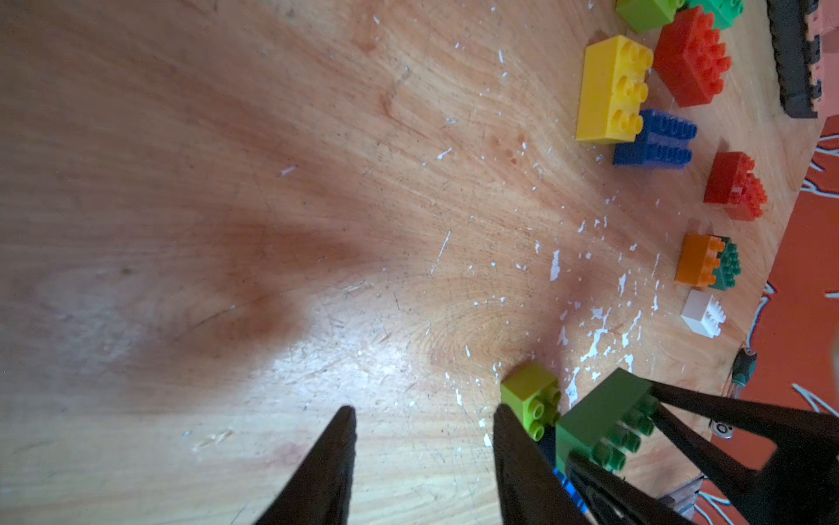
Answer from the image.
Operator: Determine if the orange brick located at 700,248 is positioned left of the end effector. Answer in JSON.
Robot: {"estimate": false}
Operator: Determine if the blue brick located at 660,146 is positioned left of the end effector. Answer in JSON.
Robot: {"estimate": false}
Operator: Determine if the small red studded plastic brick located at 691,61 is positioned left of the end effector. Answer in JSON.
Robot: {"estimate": false}
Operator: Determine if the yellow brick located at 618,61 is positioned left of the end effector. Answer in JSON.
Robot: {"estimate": false}
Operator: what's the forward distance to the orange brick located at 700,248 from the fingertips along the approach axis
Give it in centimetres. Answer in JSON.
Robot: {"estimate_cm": 19.9}
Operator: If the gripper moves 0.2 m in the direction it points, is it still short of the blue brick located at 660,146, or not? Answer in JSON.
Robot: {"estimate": false}
